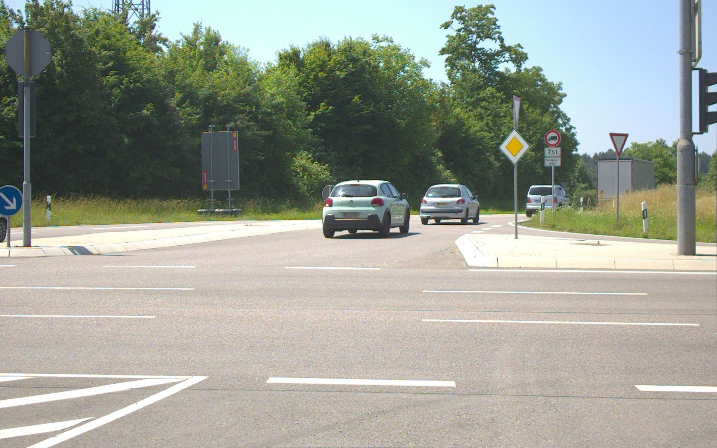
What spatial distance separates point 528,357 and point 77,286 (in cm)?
858

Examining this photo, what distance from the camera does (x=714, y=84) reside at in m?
23.0

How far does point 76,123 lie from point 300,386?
2057 inches

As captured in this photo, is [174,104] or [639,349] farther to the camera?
[174,104]

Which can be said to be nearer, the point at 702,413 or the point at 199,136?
the point at 702,413

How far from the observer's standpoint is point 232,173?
6032cm

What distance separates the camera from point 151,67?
63650 mm

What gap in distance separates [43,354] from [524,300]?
7262mm

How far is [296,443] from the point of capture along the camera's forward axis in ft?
25.9

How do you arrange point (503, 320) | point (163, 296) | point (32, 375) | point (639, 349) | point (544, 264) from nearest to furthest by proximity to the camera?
point (32, 375) → point (639, 349) → point (503, 320) → point (163, 296) → point (544, 264)

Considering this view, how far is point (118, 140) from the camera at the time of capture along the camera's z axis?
61007 millimetres

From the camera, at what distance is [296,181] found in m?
75.8

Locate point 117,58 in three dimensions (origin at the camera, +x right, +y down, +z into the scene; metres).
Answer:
(-11.69, -7.85, 62.74)

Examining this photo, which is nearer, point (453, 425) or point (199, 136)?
point (453, 425)

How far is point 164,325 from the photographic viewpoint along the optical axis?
1391 centimetres

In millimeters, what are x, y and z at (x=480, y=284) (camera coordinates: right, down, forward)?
(1853, 959, 19008)

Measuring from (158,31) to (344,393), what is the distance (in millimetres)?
62238

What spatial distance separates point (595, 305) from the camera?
16.3 metres

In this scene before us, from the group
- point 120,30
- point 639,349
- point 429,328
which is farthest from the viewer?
point 120,30

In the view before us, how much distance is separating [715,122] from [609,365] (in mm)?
12671

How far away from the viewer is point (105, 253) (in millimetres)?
25684

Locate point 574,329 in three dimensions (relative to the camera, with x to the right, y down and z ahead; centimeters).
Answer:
(238, 119, 1395)

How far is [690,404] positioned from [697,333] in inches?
173
